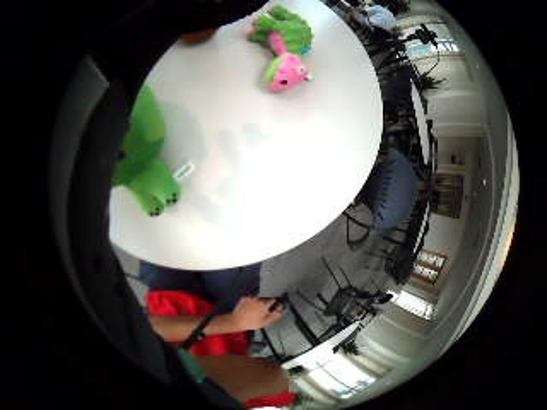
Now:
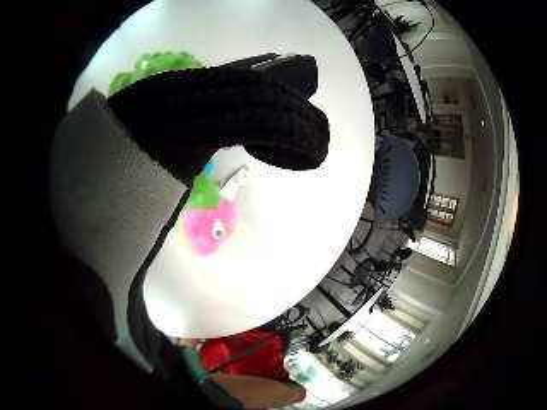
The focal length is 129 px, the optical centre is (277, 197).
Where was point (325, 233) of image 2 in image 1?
[344, 159]
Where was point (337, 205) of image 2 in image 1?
[354, 144]
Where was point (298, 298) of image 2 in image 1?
[308, 228]
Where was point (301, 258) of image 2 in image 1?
[325, 167]
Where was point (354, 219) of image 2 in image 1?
[364, 171]
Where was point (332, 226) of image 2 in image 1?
[349, 158]
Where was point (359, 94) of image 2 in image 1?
[373, 97]
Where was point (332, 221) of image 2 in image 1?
[350, 153]
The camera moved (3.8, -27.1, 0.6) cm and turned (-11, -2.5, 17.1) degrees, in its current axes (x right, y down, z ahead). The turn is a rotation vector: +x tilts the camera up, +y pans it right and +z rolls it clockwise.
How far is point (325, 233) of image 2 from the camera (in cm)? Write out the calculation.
Match in image 1: (344, 159)
Lens distortion: too large to triangulate
Depth ≈ 25.3 cm
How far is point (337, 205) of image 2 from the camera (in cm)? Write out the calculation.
Match in image 1: (354, 144)
Lens distortion: too large to triangulate
Depth ≈ 25.0 cm
